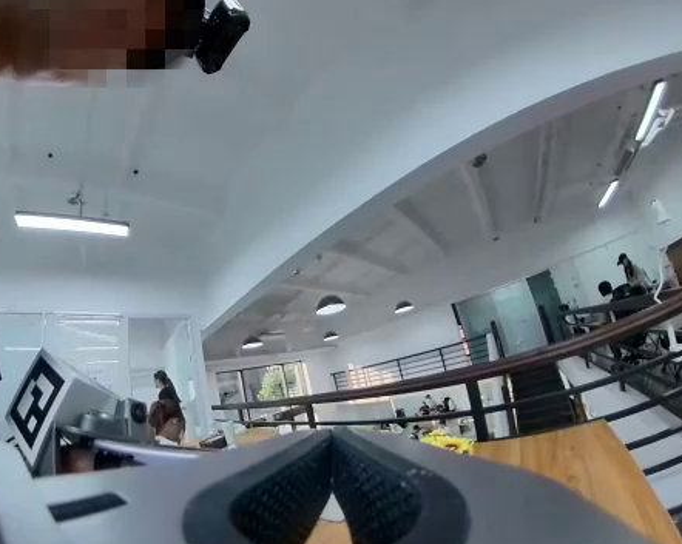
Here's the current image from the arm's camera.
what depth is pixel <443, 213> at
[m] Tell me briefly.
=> From the lens, pixel <443, 213> is about 4.803 m away.
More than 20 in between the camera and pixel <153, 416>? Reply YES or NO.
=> YES
